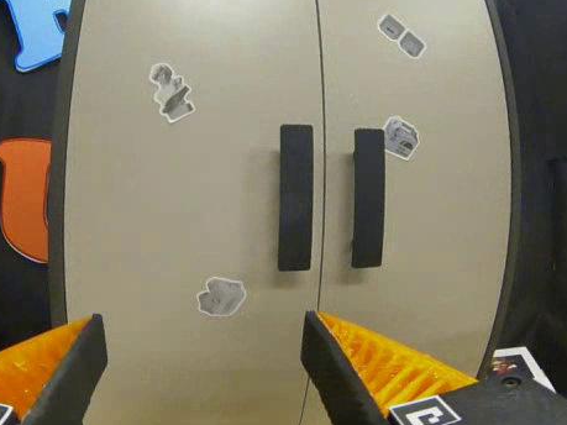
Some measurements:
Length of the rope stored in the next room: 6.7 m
How far from the camera would you say the spot at <282, 168> is? (Unit: cm) Reply in plain English. 32.8 centimetres from the camera.
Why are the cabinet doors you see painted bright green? They aren't green; they're beige-grey.
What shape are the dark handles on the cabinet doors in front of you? They are long, upright rectangular bars.
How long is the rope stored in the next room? 6.7 m
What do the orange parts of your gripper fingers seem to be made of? They seem to be made of flexible, rubbery plastic.
Work out how far the spot at <4, 150> is from the camera's viewpoint. (Unit: cm) Reply in plain English. Depth: 64.5 centimetres.
